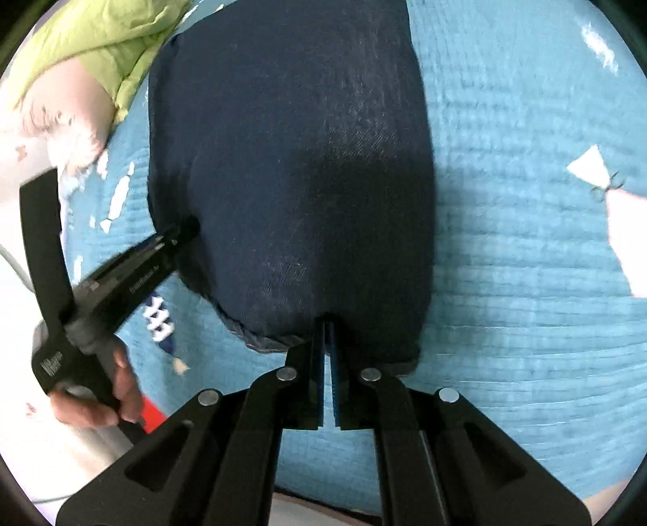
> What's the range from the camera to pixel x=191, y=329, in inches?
around 8.6 inches
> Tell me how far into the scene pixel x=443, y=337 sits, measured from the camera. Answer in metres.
around 0.122 metres
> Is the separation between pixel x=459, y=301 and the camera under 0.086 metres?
nope
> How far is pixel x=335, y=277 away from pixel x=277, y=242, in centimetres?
around 4.5 centimetres
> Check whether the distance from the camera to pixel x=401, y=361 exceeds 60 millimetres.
yep
